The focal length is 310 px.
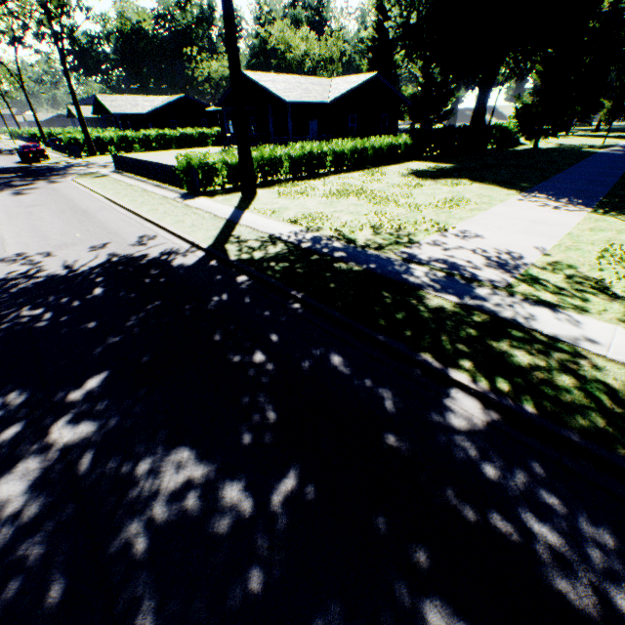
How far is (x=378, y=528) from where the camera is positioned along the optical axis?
299cm

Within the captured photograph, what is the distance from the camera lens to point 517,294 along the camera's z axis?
260 inches

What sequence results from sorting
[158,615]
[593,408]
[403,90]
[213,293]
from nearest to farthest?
1. [158,615]
2. [593,408]
3. [213,293]
4. [403,90]

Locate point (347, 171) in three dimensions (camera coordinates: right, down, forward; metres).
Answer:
(2.54, -10.34, 22.89)

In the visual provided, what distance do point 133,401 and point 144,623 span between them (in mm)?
2578

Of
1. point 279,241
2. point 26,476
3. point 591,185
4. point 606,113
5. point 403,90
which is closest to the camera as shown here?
point 26,476

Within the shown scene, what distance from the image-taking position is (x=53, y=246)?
33.0 ft

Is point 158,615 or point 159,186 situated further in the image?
point 159,186

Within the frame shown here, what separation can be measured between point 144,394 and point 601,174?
27.4 metres

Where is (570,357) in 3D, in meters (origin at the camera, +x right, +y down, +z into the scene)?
(4.02, 0.71, 4.86)

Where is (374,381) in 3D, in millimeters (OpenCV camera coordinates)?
(927, 1029, 4672)

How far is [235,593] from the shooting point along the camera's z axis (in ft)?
8.52

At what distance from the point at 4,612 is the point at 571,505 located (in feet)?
16.9

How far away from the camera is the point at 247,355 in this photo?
205 inches

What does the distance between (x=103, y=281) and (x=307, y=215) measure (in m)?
7.69

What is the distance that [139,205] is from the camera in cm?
1434

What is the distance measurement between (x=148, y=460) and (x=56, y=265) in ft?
26.0

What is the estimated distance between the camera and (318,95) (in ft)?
87.0

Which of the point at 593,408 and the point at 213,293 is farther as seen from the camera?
the point at 213,293

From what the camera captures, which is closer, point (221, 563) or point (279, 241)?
point (221, 563)

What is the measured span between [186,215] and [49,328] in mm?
7907

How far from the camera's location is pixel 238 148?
49.5 feet

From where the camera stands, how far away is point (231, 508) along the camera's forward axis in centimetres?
317
